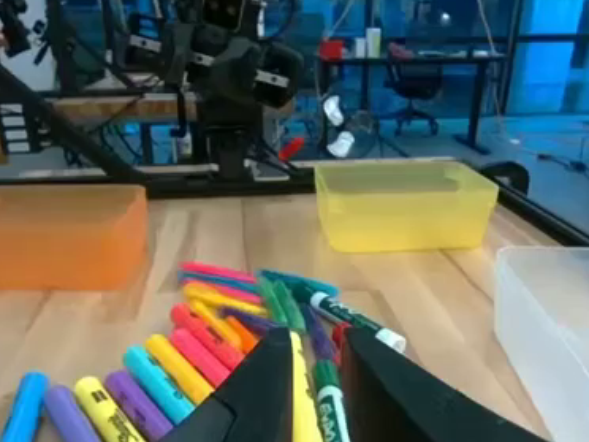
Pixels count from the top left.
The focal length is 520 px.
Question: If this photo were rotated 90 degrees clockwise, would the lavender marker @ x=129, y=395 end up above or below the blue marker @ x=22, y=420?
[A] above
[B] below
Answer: B

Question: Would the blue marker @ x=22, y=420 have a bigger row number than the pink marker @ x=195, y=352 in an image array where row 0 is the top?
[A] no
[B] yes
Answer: B

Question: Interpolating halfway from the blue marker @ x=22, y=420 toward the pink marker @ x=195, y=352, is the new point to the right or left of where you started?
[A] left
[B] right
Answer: B

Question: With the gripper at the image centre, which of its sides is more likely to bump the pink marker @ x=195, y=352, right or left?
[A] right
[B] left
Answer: B

